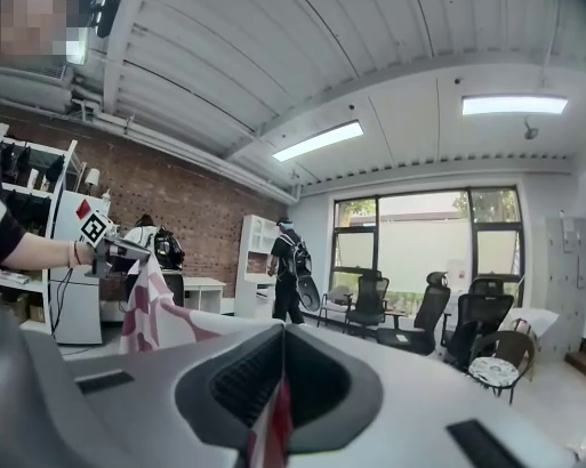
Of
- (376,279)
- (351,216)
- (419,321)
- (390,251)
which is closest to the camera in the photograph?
(419,321)

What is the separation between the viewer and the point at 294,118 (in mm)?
1782

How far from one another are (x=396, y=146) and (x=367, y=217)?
1.519 metres

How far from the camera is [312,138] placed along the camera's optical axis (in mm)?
1861

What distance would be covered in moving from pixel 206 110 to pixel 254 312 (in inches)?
121.35

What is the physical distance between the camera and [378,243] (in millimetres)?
3144

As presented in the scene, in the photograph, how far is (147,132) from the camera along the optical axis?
66.19 inches

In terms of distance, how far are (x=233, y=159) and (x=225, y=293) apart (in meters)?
2.413

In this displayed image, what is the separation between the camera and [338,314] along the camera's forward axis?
10.023ft

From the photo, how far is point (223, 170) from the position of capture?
106.50 inches

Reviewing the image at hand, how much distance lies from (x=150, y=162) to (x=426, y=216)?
4.673 metres

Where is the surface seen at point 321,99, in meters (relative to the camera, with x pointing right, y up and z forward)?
(0.309, 1.427, 1.563)

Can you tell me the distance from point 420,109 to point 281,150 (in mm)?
1793

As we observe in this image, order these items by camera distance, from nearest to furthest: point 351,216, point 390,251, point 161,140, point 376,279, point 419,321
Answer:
point 419,321 < point 161,140 < point 376,279 < point 390,251 < point 351,216

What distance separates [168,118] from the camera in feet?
6.204

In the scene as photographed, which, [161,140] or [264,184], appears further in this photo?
[264,184]

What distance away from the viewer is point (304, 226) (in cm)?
396.7

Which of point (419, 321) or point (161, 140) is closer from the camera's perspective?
point (419, 321)

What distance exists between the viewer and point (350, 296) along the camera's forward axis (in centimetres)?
256.1

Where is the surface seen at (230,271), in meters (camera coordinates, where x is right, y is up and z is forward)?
(-1.172, -0.692, 3.046)

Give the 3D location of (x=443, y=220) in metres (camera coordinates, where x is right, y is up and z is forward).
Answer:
(2.678, 0.252, 2.505)

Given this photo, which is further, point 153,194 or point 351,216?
point 351,216

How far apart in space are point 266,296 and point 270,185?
81.12 inches
